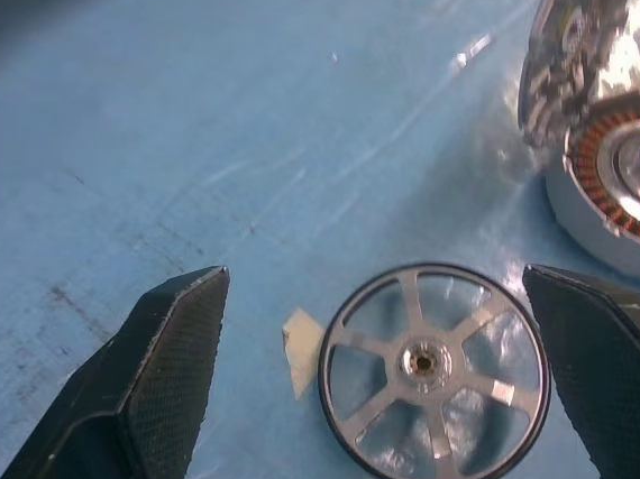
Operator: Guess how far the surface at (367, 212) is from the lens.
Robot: I'd say 21.5 centimeters.
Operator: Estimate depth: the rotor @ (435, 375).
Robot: Looks like 16.9 centimeters.
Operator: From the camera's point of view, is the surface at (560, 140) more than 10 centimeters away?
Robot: Yes
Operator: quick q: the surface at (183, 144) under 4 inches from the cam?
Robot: No
